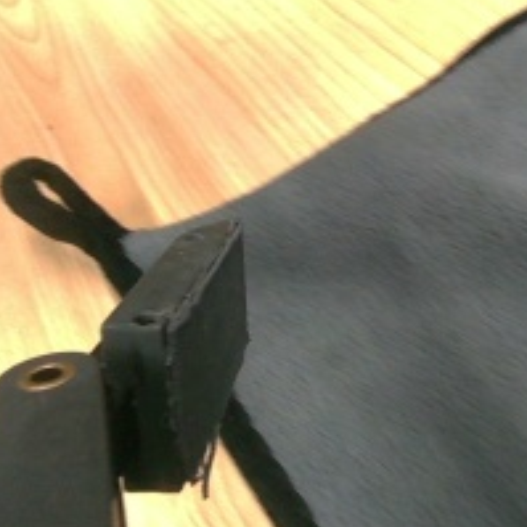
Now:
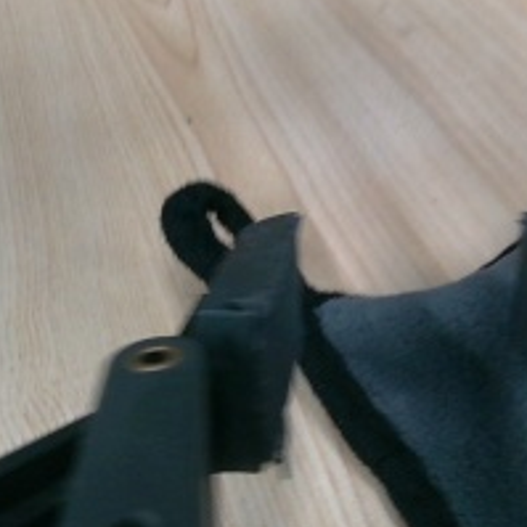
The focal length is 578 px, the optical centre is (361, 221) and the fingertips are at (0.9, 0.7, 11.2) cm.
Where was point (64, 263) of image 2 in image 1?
out of view
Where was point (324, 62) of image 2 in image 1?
[158, 71]
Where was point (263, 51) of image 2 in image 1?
[110, 67]
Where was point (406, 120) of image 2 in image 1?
[217, 107]
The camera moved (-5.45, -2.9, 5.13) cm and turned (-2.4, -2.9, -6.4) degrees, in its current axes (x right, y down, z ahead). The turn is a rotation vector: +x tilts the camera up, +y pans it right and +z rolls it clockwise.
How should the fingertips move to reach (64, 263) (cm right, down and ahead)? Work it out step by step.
In image 1: out of view, so can't triangulate
Estimated depth ~ 16.4 cm
Right of the camera = (x - centre x) * depth / focal length = (64 - 361) * 16.4 / 578 = -8.4 cm
Down from the camera = (y - centre y) * depth / focal length = (263 - 221) * 16.4 / 578 = 1.2 cm
From the fingertips = (right, down, depth) - fingertips = (-8.4, 1.2, 16.4) - (0.9, 0.7, 11.2) = (-9.3, 0.5, 5.2) cm
Between the fingers? no
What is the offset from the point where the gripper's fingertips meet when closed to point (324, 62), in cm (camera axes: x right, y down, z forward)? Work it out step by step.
In image 1: (158, 71)
Lens distortion: small
Without the rotation = (158, 71) rotated by (2.4, 2.9, 6.4) degrees = (207, 27)
Disparity in x = 207 - 324 = -117 px
Pixels from centre = 207 - 361 = -154 px
Depth = (focal length * move right - pixels from centre * move ahead) / disparity = (578 * (-5.45) - (-154) * 5.13) / (-117) = (-3150.1 - (-790.02)) / (-117) = -2360.08 / (-117) = 20.2 cm
Right of the camera = (x - centre x) * depth / focal length = (324 - 361) * 20.2 / 578 = -1.3 cm
Down from the camera = (y - centre y) * depth / focal length = (62 - 221) * 20.2 / 578 = -5.6 cm
From the fingertips = (right, down, depth) - fingertips = (-1.3, -5.6, 20.2) - (0.9, 0.7, 11.2) = (-2.2, -6.3, 9.0) cm
Between the fingers? no
